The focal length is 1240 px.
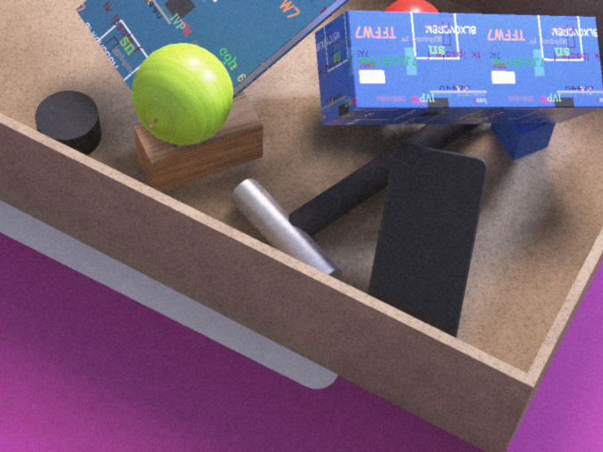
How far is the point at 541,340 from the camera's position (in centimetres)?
96.2

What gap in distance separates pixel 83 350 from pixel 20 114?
0.239 meters

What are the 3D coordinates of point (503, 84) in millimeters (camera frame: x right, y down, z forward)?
(154, -108, 947)

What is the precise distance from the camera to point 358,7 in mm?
1149

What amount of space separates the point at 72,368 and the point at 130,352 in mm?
45

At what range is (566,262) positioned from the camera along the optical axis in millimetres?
1003

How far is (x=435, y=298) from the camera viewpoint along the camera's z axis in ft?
3.106

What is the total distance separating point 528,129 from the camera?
40.58 inches

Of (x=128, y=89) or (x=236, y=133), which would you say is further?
(x=128, y=89)

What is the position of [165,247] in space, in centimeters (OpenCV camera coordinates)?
(-10.2, 1.6, 92.9)

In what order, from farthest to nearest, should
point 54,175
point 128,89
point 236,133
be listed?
point 128,89, point 236,133, point 54,175

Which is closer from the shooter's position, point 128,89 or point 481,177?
point 481,177

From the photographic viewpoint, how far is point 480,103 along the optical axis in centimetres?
93.7

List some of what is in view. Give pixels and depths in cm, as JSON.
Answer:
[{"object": "phone", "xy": [428, 233], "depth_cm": 94.6}, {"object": "block", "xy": [205, 155], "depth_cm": 101.2}, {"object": "box", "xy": [457, 68], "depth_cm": 93.3}, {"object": "cap", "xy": [70, 120], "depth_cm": 102.8}]

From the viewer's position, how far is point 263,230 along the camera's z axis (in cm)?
98.9

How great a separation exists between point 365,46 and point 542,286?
245 mm

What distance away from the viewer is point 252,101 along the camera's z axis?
108.3 centimetres

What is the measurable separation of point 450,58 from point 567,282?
207mm
